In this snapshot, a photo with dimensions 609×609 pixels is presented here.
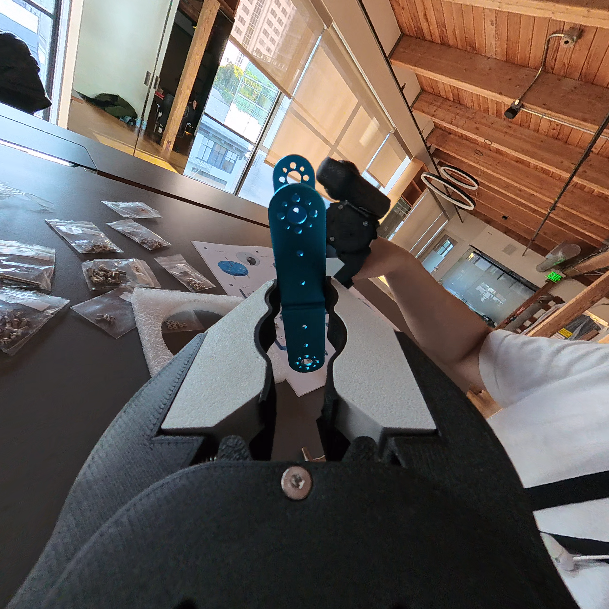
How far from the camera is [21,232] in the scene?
0.228 metres

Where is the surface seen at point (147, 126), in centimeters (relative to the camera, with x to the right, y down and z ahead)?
(-173.1, -196.1, 280.8)

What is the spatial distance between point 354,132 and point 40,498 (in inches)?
211.52

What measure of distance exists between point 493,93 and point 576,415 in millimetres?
4281

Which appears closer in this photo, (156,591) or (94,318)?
(156,591)

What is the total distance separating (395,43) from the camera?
3655mm

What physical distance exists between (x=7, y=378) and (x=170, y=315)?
0.374 ft

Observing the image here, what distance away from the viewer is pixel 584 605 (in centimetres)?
16.6

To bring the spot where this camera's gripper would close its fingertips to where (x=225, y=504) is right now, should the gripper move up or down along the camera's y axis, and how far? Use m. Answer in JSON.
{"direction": "down", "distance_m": 0.051}

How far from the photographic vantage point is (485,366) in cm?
38.6

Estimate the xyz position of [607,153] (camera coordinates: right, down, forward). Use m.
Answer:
(3.834, -1.918, 3.236)

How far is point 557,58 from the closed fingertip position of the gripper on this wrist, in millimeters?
4246

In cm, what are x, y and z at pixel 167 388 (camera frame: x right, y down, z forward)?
(-4.0, 2.4, 7.4)

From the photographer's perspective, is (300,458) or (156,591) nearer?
(156,591)

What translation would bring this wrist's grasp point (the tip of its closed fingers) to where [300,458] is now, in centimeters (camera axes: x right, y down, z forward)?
(-0.3, 13.8, 5.3)

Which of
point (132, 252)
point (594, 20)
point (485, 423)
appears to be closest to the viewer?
point (485, 423)

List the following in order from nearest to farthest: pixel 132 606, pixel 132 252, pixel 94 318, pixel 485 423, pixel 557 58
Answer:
1. pixel 132 606
2. pixel 485 423
3. pixel 94 318
4. pixel 132 252
5. pixel 557 58

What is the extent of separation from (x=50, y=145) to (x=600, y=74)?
13.997ft

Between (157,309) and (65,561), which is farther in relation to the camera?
(157,309)

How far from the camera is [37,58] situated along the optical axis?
2155 mm

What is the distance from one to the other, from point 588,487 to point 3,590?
37.0cm

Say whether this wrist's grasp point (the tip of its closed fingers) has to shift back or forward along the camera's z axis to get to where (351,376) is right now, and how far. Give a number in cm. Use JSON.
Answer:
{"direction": "back", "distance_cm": 7.6}

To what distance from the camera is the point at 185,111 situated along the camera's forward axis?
274.7 centimetres

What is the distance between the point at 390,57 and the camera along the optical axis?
373.4 cm

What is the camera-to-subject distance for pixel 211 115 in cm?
315.4

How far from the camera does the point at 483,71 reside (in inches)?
120.97

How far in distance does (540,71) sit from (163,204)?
418.8 cm
